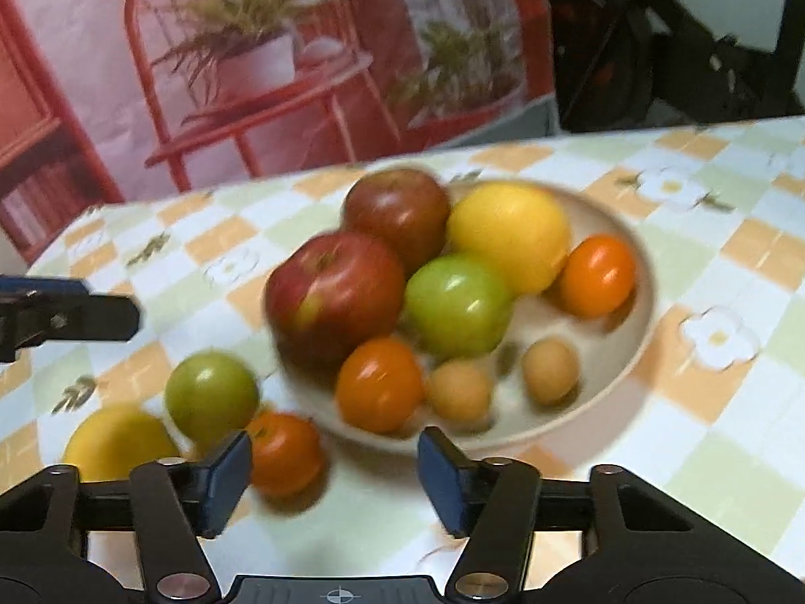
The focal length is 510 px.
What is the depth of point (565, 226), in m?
0.219
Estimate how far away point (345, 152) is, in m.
0.946
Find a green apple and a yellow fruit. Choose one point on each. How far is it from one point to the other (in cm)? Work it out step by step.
Green apple: at (457, 299), depth: about 20.6 cm
Yellow fruit: at (517, 225), depth: about 21.9 cm
Gap in the image plane: about 4.8 cm
Depth gap = 21.9 - 20.6 = 1.3 cm
Straight-line distance = sqrt(gap in the image plane^2 + depth gap^2) = sqrt(4.8^2 + 1.3^2) = 5.0 cm
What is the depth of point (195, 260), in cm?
39.5
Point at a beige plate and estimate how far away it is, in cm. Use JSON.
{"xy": [611, 345], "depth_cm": 20.3}
